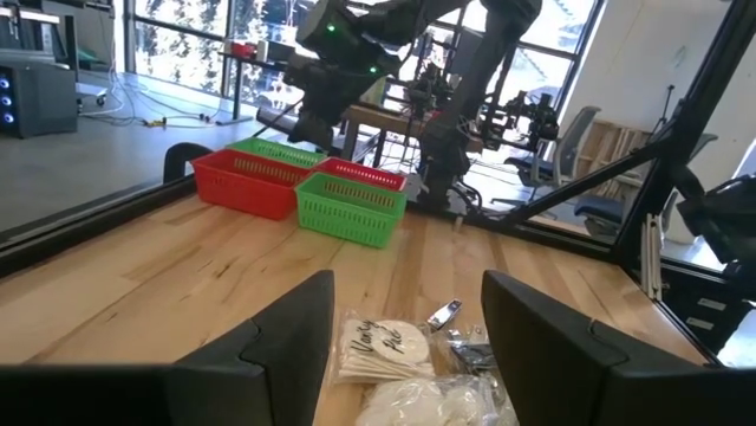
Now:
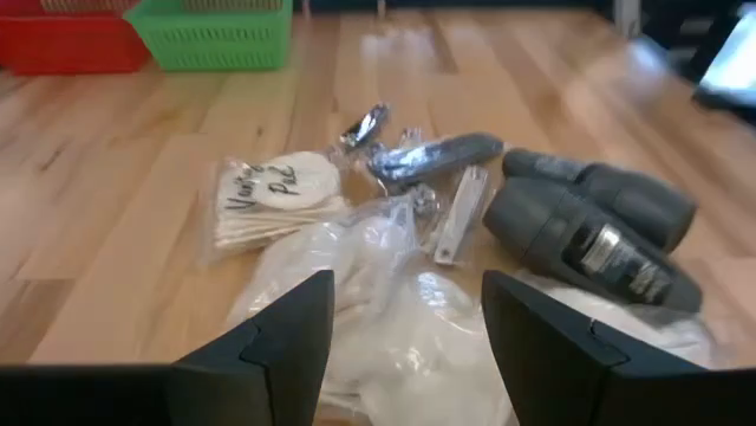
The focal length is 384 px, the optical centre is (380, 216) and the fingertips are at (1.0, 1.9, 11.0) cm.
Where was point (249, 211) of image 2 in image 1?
[366, 354]
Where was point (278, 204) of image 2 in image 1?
[388, 355]
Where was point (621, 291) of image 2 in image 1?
out of view
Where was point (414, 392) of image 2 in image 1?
out of view
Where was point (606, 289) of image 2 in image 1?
out of view
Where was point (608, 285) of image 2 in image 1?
out of view
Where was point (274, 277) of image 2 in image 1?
[384, 409]
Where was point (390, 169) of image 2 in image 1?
[464, 354]
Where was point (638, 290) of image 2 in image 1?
out of view
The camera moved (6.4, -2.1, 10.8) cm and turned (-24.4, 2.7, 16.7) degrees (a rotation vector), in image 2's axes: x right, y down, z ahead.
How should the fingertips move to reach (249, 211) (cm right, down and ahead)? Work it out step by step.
In image 1: (366, 354)
Lens distortion: small
Corrected for the turn = (366, 354) rotated by (24.4, -2.7, -16.7) degrees = (364, 188)
Disparity in x = 364 - 249 = 115 px
Pixels from centre = 364 - 380 = -16 px
Depth = (focal length · move right - pixels from centre · move ahead) / disparity = (384 · 6.4 - (-16) · 10.8) / 115 = (2457.6 - (-172.8)) / 115 = 2630.4 / 115 = 22.9 cm
Right of the camera = (x - centre x) · depth / focal length = (249 - 380) · 22.9 / 384 = -7.8 cm
Down from the camera = (y - centre y) · depth / focal length = (211 - 216) · 22.9 / 384 = -0.3 cm
Offset = (right, down, depth) - fingertips = (-7.8, -0.3, 22.9) - (1.0, 1.9, 11.0) = (-8.8, -2.2, 11.9) cm
Would the fingertips close on that exact spot? no
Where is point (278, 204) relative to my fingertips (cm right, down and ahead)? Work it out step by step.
In image 1: (388, 355)
Lens distortion: small
Corrected for the turn = (388, 355) rotated by (24.4, -2.7, -16.7) degrees = (384, 183)
Disparity in x = 384 - 278 = 106 px
Pixels from centre = 384 - 380 = 4 px
Depth = (focal length · move right - pixels from centre · move ahead) / disparity = (384 · 6.4 - 4 · 10.8) / 106 = (2457.6 - 43.2) / 106 = 2414.4 / 106 = 22.8 cm
Right of the camera = (x - centre x) · depth / focal length = (278 - 380) · 22.8 / 384 = -6.1 cm
Down from the camera = (y - centre y) · depth / focal length = (204 - 216) · 22.8 / 384 = -0.7 cm
Offset = (right, down, depth) - fingertips = (-6.1, -0.7, 22.8) - (1.0, 1.9, 11.0) = (-7.1, -2.6, 11.8) cm
Would the fingertips close on that exact spot? no
